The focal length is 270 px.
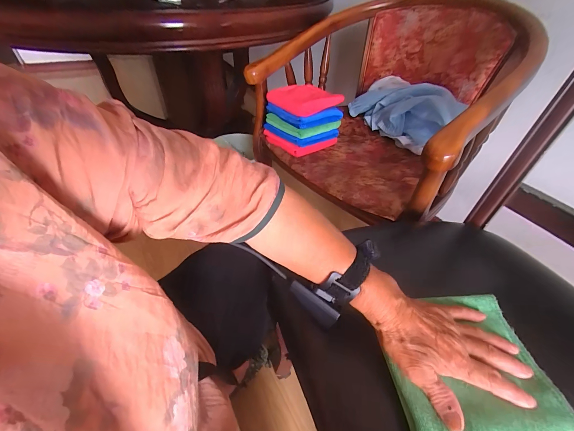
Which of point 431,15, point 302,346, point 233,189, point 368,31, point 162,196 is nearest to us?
point 162,196

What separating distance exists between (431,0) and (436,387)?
105.9cm

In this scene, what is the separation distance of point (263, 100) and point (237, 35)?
190mm

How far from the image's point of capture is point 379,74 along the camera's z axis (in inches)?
37.73

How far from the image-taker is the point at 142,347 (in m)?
0.22

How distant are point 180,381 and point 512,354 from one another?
1.163 feet

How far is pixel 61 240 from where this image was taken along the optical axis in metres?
0.17

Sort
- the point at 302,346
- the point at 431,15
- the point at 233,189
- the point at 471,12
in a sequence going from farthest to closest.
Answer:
the point at 431,15
the point at 471,12
the point at 302,346
the point at 233,189

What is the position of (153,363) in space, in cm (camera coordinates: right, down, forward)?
(-11.1, 12.3, 22.2)

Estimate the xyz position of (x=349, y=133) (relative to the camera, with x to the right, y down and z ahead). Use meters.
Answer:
(0.225, -0.294, 0.958)

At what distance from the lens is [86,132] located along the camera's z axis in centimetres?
18.3

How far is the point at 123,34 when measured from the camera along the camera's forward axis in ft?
2.56

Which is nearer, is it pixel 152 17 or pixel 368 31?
pixel 152 17

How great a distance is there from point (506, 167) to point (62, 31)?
1181mm

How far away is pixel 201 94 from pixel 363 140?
3.140 feet

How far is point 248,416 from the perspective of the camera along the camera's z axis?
0.67 m

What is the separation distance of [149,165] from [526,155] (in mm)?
529

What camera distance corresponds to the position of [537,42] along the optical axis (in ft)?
1.73

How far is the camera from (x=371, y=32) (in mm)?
910

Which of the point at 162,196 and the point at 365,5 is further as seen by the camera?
the point at 365,5

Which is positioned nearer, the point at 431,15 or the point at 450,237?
the point at 450,237

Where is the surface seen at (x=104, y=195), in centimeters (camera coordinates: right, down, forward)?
(-13.0, -1.4, 19.1)

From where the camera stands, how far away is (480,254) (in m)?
0.53
